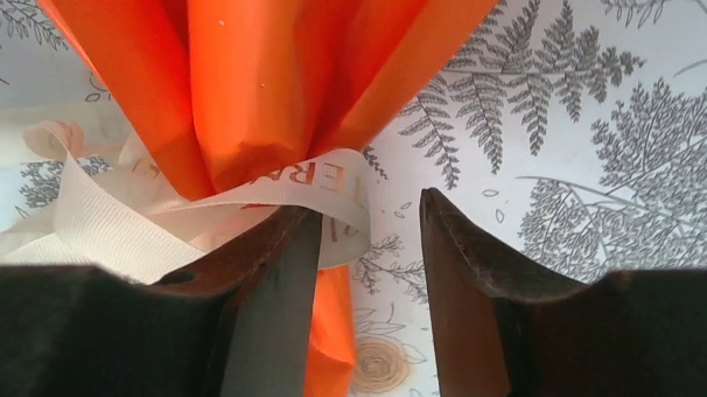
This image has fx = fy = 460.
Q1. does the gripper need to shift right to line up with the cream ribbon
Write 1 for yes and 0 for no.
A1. 0

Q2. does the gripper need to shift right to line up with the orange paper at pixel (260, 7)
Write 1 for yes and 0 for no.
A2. 0

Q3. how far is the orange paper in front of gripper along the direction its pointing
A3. 0.9 centimeters

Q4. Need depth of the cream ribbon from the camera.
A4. 13.1 centimeters

